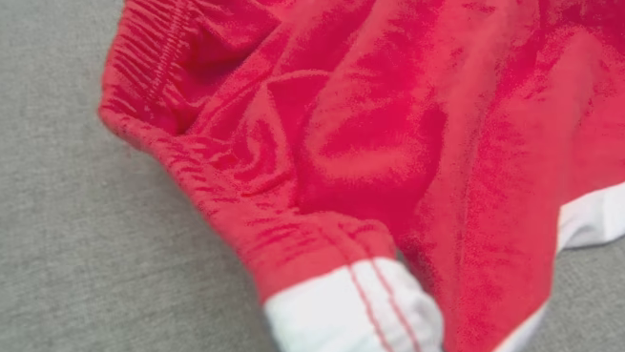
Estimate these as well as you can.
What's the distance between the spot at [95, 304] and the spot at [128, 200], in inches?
Somewhere around 1.4 inches.
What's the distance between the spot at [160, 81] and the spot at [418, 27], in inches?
Somewhere around 3.4 inches.
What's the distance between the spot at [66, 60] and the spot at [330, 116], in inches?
Somewhere around 5.0 inches.
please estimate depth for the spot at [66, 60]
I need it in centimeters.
Looks like 20.5 centimeters.
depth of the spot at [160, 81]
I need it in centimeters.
Approximately 16.3 centimeters.
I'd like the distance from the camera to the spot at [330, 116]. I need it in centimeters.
Approximately 13.8 centimeters.
